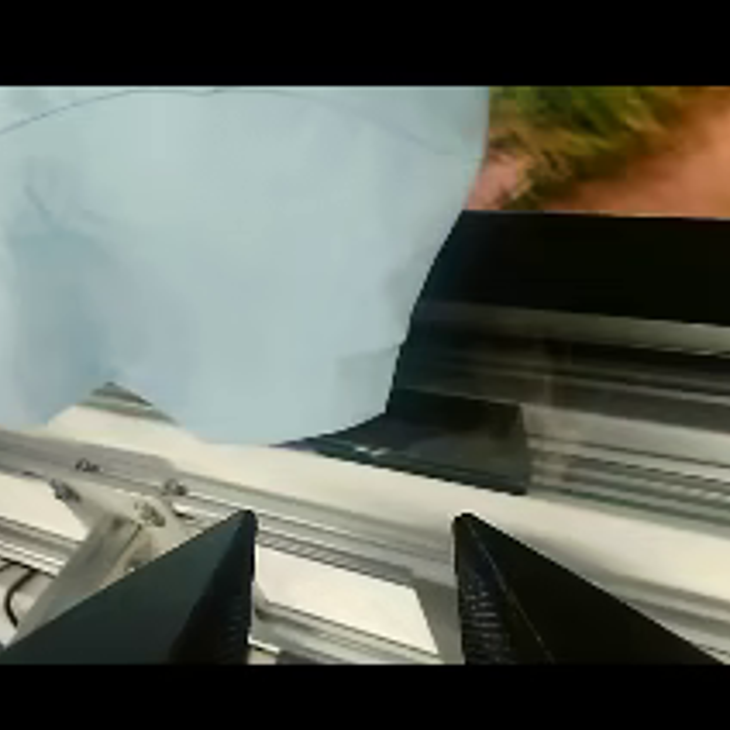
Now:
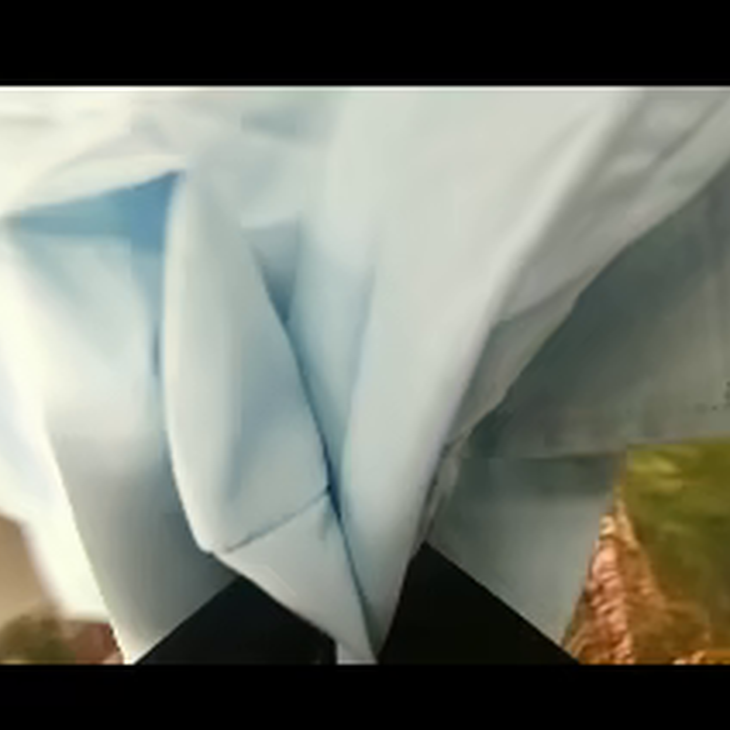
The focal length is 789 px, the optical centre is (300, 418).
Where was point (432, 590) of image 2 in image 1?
on the gripper
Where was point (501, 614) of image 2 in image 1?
on the gripper
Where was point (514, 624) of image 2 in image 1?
on the gripper
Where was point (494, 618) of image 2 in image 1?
on the gripper
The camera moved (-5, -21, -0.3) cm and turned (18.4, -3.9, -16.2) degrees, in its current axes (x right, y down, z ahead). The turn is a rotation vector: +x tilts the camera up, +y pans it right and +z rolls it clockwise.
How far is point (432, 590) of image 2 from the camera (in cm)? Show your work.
In image 1: it moves with the camera, so can't triangulate
Estimated depth ≈ 12.1 cm
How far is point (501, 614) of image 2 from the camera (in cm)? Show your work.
In image 1: it moves with the camera, so can't triangulate
Estimated depth ≈ 11.3 cm
